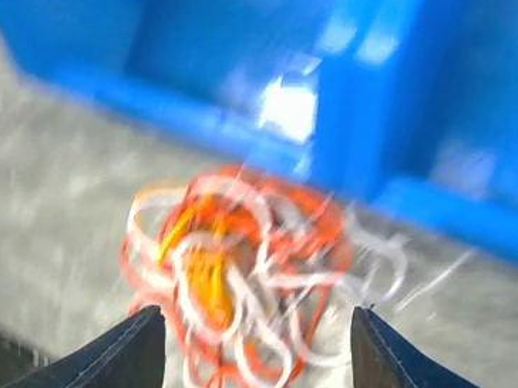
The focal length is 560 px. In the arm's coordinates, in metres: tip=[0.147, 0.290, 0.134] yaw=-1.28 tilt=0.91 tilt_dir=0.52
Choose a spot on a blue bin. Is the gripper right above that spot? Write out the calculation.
Blue bin: pixel (488, 76)
Spot straight below the gripper: (341, 289)
Offset right in the picture ≈ 0.067 m
Offset up in the picture ≈ 0.097 m
Picture right, in the arm's axes = (cos(yaw), sin(yaw)) = (cos(-1.28), sin(-1.28)) = (0.287, -0.958)
Picture up, in the arm's axes = (-sin(yaw), cos(yaw)) = (0.958, 0.287)
Move = offset right * picture right + offset up * picture up = 0.067 * (0.287, -0.958) + 0.097 * (0.958, 0.287) = (0.112, -0.036) m
New position = tip + move = (0.147, 0.290) + (0.112, -0.036) = (0.259, 0.254) m
Distance to move = sqrt(0.112^2 + (-0.036)^2) = 0.118 m
Lined up (within 0.02 m)? 0.118 >= 0.02, so no
